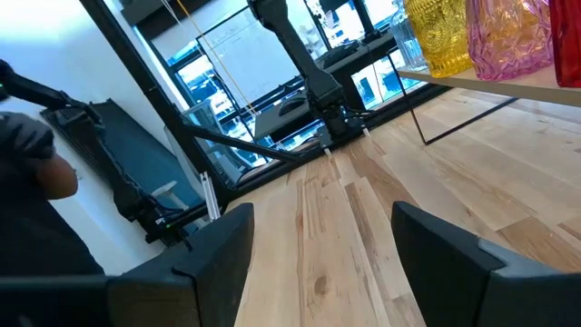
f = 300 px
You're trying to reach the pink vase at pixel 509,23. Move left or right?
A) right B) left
A)
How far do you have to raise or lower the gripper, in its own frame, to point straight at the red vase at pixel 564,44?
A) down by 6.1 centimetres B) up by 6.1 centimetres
B)
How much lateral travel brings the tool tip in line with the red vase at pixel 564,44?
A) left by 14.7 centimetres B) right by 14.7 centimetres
B)
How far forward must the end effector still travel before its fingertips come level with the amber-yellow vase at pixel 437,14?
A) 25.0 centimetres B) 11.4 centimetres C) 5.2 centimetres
A)
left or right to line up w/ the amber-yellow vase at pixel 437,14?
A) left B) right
B)
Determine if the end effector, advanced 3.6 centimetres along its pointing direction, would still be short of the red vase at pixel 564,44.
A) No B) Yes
B)
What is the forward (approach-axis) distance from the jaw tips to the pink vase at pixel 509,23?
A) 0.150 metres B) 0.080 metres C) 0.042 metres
A)
